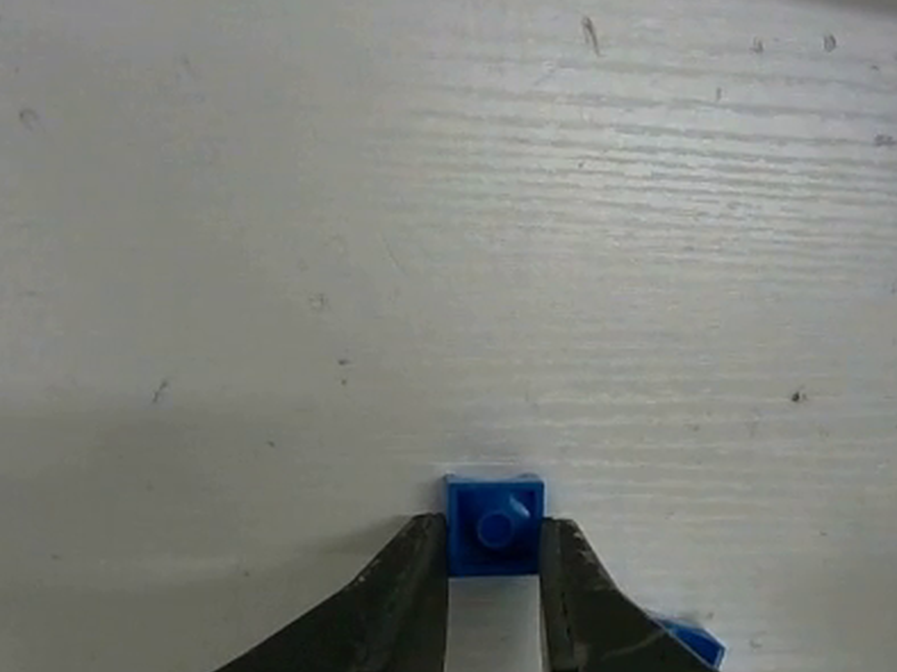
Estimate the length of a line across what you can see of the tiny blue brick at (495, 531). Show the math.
Actual size ≈ 1.6 cm
Edge pixels: (495, 481), (495, 575)
Size in pixels = 575 - 481 = 94 px
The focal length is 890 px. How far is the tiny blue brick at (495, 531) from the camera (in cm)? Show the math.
Depth = focal length × actual size / size in pixels = 890 × 1.6 / 94 = 15.1 cm
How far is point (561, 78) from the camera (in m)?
0.148
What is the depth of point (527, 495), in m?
0.151
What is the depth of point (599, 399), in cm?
15.6
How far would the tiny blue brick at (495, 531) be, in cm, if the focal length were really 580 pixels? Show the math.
Depth = focal length × actual size / size in pixels = 580 × 1.6 / 94 = 9.9 cm
